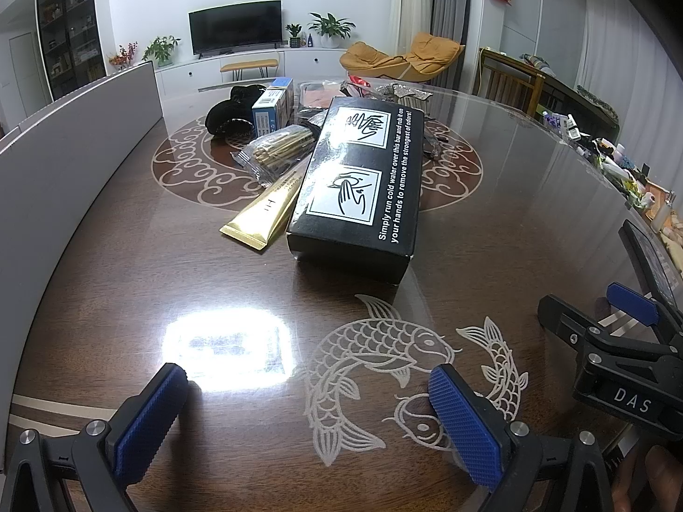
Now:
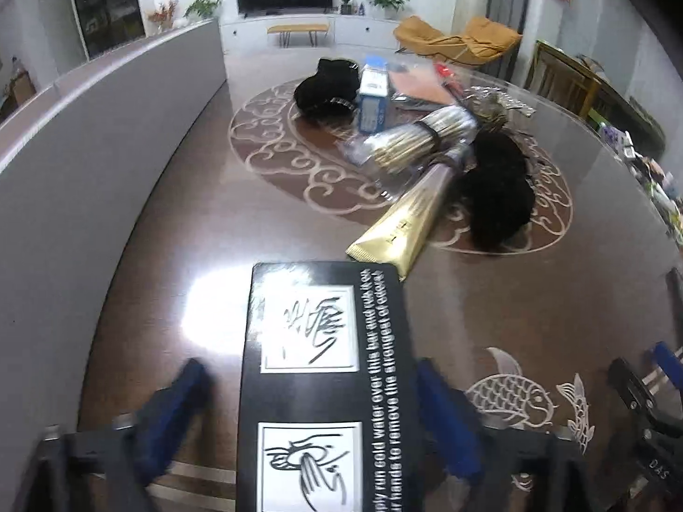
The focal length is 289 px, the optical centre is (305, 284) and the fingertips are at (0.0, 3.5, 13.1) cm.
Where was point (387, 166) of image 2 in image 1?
[266, 161]
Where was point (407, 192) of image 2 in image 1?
[279, 179]
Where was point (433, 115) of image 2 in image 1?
[319, 114]
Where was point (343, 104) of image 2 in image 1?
[244, 121]
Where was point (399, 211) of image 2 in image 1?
[269, 194]
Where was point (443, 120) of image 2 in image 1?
[324, 115]
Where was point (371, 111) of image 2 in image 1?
[262, 122]
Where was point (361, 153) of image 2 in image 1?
[247, 156]
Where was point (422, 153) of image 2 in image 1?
[303, 147]
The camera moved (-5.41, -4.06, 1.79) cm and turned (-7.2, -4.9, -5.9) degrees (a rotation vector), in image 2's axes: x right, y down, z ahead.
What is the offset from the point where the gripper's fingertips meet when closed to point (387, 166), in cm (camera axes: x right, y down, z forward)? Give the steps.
Same point in image 1: (266, 161)
Lens distortion: too large to triangulate
Depth ≈ 17.1 cm
Right of the camera ≈ 5.4 cm
Down from the camera ≈ -7.7 cm
Offset = (right, down, depth) - fingertips = (5.4, -7.7, 17.1) - (0.0, 3.5, 13.1) = (5.4, -11.2, 4.0) cm
Between the fingers? no
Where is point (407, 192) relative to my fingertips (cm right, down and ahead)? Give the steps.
Same point in image 1: (279, 179)
Lens distortion: too large to triangulate
Depth ≈ 16.3 cm
Right of the camera ≈ 6.2 cm
Down from the camera ≈ -5.6 cm
Offset = (right, down, depth) - fingertips = (6.2, -5.6, 16.3) - (0.0, 3.5, 13.1) = (6.2, -9.1, 3.2) cm
Between the fingers? no
